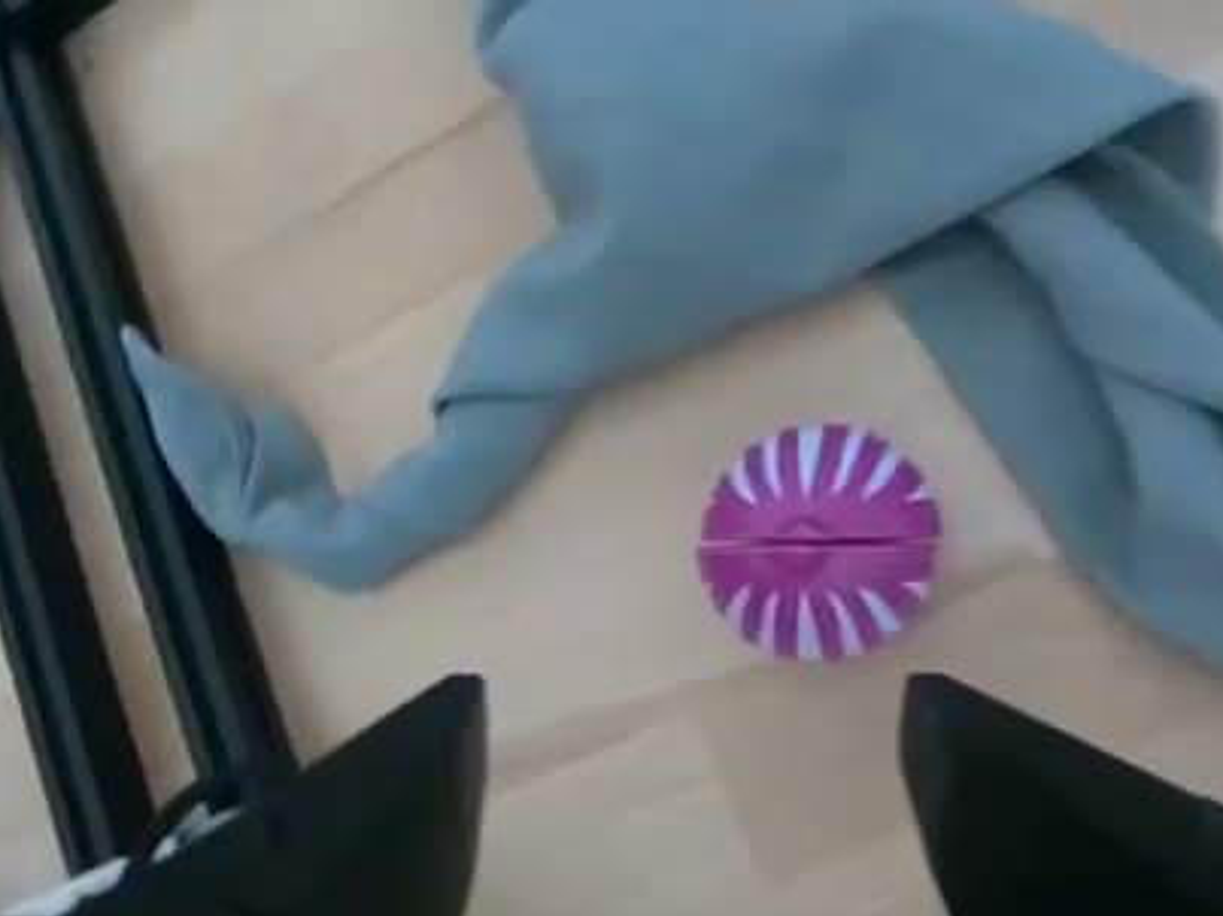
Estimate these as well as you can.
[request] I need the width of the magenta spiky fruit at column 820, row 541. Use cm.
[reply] 5.2 cm
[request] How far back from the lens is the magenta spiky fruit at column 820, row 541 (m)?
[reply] 0.209 m
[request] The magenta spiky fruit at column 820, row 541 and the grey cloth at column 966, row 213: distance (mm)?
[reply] 84 mm
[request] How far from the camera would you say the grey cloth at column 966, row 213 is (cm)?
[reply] 22.2 cm
